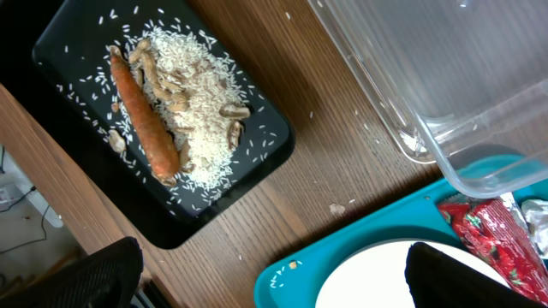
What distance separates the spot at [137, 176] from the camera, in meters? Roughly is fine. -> approx. 0.31 m
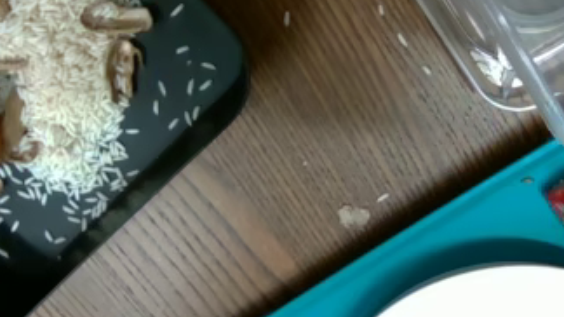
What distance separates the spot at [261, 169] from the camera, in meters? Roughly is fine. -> approx. 0.27 m
